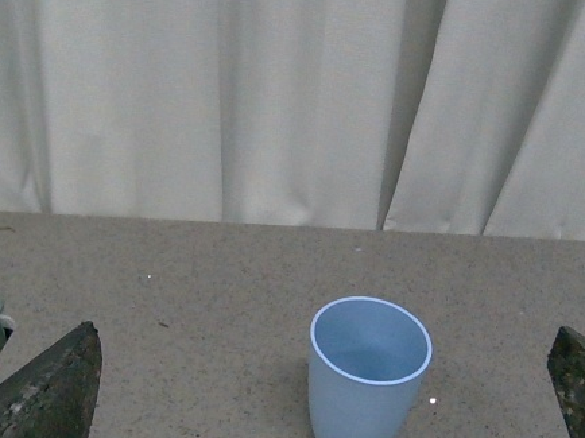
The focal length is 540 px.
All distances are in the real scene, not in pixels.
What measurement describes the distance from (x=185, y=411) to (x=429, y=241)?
36.6 centimetres

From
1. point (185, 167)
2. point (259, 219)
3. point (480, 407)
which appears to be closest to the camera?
point (480, 407)

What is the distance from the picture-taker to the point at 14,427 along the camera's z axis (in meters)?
0.069

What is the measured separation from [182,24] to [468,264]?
399mm

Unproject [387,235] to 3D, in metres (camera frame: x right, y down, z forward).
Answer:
(0.114, 0.020, 0.652)

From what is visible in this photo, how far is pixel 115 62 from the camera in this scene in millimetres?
539

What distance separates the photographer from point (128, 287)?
0.527 meters

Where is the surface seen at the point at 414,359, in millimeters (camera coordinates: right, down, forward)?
(82, 94, 360)

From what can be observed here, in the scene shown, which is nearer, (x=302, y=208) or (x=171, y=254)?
(x=171, y=254)

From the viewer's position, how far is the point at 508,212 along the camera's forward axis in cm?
65.1

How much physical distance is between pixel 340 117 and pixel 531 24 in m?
0.206

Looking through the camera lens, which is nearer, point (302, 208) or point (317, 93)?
point (317, 93)

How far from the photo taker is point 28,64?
54.9 cm

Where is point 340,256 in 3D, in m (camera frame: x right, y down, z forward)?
(0.053, 0.043, 0.605)

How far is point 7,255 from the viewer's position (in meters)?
0.557

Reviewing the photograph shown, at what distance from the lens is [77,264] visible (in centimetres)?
55.2

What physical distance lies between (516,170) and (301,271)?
26.9 cm

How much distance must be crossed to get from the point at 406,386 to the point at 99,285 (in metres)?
0.336

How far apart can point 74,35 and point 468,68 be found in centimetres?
39.0

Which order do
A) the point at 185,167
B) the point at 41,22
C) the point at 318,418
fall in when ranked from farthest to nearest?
1. the point at 185,167
2. the point at 41,22
3. the point at 318,418

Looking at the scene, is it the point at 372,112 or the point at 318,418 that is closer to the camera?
the point at 318,418

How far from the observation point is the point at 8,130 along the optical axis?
58.6 centimetres

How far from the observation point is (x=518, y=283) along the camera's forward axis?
1.954 ft
